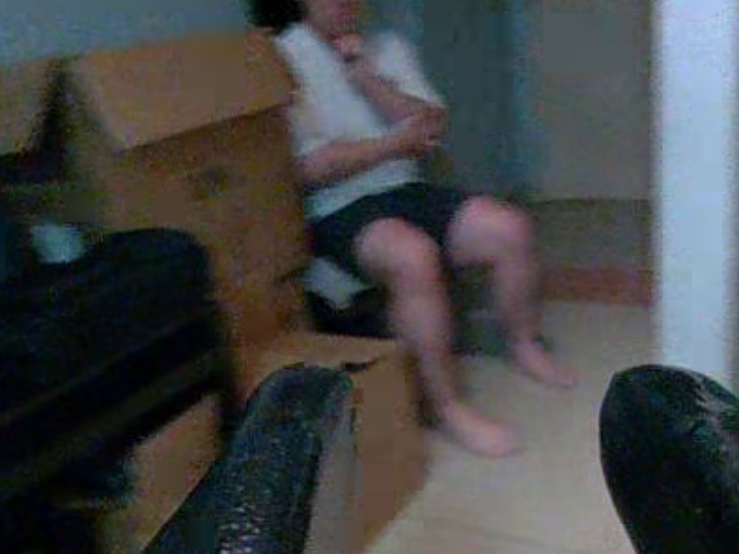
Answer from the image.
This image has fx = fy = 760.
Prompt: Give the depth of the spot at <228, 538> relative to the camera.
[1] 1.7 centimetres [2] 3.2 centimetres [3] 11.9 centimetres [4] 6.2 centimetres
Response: 4

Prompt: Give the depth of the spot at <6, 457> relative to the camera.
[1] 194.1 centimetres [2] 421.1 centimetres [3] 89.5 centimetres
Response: 3

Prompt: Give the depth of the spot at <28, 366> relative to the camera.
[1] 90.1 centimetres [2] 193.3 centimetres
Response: 1

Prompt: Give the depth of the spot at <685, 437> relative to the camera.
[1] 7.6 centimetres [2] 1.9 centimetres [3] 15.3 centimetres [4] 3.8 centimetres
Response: 1

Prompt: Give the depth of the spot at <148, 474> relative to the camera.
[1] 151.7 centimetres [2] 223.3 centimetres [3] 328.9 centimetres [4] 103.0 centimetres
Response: 4

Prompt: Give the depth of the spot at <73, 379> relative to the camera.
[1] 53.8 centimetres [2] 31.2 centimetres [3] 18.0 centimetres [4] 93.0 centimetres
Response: 4

